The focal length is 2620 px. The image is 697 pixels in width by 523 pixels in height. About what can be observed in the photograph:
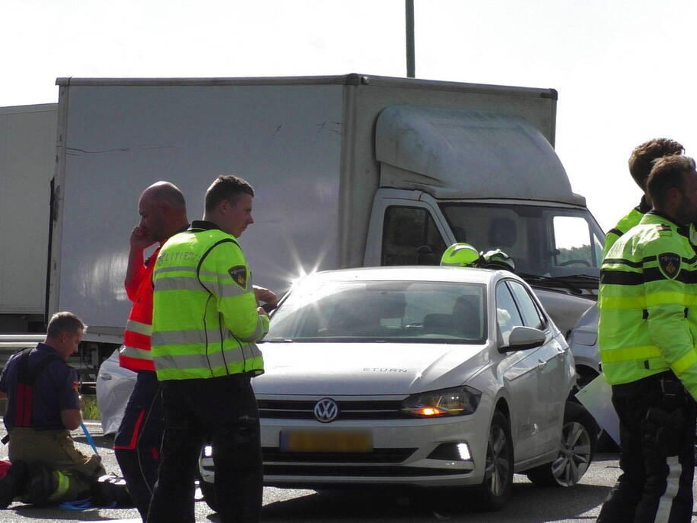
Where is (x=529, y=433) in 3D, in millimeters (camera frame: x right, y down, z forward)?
(1139, 1077, 16437)

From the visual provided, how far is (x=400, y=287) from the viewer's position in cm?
1730

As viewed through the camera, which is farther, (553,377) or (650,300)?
(553,377)

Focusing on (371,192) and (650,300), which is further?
(371,192)

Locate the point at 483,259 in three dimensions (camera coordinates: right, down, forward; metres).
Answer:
(1.17, -0.01, 22.81)

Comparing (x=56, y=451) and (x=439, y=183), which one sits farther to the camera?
(x=439, y=183)

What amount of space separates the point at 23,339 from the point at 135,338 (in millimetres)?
22420

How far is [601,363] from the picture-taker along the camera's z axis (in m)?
10.6

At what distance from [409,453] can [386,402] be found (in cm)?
33

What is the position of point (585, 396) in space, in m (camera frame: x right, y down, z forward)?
(1.02, 0.58, 11.20)

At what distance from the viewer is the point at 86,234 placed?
27.7 metres

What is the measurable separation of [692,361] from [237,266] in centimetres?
189

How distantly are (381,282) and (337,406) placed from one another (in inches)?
125

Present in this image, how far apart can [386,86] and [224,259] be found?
15571 mm

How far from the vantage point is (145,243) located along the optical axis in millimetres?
12698

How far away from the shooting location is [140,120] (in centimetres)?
2724

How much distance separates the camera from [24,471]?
632 inches

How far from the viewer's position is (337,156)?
25193 millimetres

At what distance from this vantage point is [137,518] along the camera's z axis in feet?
49.9

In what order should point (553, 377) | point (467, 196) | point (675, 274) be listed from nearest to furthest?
point (675, 274)
point (553, 377)
point (467, 196)

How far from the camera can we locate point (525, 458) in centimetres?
1626

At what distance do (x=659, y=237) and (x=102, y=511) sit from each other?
699cm

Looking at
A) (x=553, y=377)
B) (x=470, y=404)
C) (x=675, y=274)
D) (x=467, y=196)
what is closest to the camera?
(x=675, y=274)
